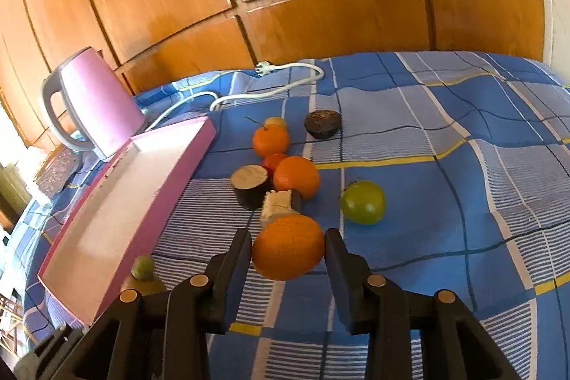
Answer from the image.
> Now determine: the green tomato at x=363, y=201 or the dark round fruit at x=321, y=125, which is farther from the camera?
The dark round fruit
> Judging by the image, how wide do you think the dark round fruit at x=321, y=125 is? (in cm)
Approximately 4.3 centimeters
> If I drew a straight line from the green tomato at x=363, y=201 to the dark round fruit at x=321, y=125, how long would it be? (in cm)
Approximately 12.4 centimeters
